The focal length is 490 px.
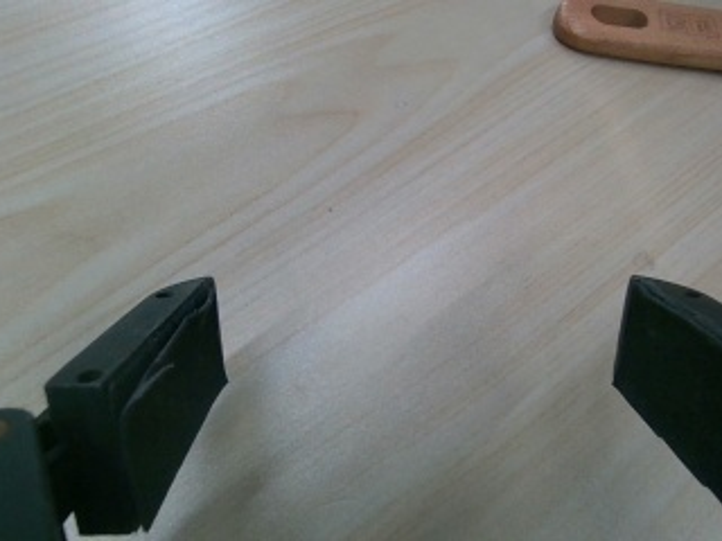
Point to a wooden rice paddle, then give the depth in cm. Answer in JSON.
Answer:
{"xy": [705, 34], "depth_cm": 16.5}

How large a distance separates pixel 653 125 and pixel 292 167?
4.65 inches

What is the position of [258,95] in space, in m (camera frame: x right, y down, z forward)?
(-0.032, -0.054, 0.153)

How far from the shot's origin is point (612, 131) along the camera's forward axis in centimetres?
15.5

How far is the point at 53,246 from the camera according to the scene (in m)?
0.128

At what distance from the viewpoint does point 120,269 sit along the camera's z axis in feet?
0.414

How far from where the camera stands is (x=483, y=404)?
0.117 metres

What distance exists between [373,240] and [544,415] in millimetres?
62

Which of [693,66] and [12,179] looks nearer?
[12,179]

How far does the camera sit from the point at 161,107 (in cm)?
14.8

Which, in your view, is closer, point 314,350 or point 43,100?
point 314,350

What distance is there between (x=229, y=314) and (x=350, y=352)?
32mm

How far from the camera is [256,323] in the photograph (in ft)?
0.402

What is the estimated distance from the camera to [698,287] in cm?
13.4

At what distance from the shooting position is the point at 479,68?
0.163 metres

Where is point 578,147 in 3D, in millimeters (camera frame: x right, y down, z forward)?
(68, -39, 152)

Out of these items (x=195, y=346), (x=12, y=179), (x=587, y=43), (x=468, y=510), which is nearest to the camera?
(x=195, y=346)

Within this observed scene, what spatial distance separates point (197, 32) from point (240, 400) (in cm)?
12.2
